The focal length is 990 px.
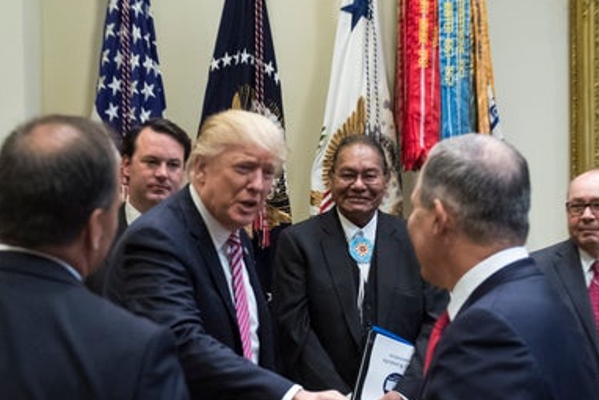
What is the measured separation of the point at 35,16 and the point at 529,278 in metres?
3.39

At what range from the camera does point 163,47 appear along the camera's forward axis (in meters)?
4.95

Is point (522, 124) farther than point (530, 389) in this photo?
Yes

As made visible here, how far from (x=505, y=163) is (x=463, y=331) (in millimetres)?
334

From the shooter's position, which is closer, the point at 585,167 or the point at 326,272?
the point at 326,272

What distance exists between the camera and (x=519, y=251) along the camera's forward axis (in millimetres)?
1824

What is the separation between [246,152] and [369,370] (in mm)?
1007

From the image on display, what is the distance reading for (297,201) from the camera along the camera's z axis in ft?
16.5

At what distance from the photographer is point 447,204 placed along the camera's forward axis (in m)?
1.82

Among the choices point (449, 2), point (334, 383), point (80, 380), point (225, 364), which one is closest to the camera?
point (80, 380)

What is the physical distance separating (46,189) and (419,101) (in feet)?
10.9

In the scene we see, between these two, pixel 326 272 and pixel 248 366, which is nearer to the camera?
pixel 248 366

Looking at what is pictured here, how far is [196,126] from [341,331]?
1650mm

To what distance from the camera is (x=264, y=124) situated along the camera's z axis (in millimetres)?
2766

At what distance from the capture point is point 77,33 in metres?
4.88

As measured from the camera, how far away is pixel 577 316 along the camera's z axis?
358 centimetres

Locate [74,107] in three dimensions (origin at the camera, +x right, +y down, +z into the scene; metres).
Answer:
(-1.09, -0.45, 4.87)

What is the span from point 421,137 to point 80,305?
3.28 metres

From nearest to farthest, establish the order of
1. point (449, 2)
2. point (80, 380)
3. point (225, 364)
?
point (80, 380), point (225, 364), point (449, 2)

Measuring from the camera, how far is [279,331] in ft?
12.4

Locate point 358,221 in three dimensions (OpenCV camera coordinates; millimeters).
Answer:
(230, 86, 3887)

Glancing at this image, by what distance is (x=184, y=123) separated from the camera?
4.94 meters

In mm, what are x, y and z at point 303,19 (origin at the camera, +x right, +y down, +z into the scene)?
(20, -896, 5015)
